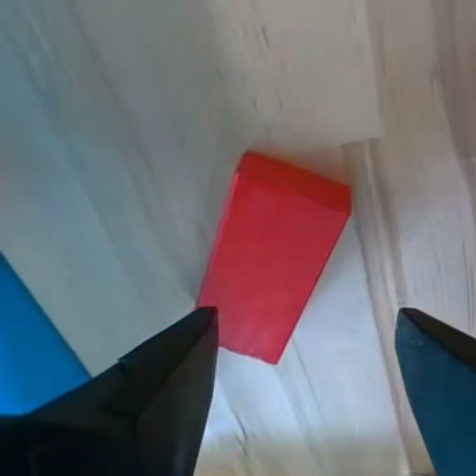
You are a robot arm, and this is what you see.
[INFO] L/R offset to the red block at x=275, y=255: 1.0 centimetres left
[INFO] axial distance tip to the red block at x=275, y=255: 1.5 centimetres
